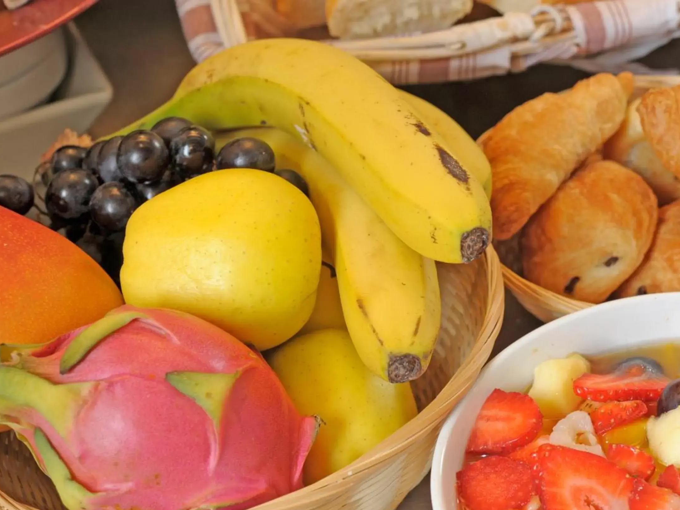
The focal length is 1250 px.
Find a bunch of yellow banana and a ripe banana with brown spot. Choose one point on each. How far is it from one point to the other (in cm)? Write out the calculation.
Bunch of yellow banana: pixel (355, 183), depth ≈ 50.1 cm
Ripe banana with brown spot: pixel (346, 134), depth ≈ 49.4 cm
Offset across the image ≈ 1.9 cm
Depth offset = 50.1 − 49.4 = 0.7 cm
Total distance = √(offset across the image² + depth offset²) = √(1.9² + 0.7²) = 2.0 cm
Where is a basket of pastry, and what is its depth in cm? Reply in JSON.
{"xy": [667, 192], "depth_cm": 62.9}
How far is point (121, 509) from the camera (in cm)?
43.7
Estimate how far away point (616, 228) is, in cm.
57.2
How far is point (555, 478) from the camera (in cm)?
46.0
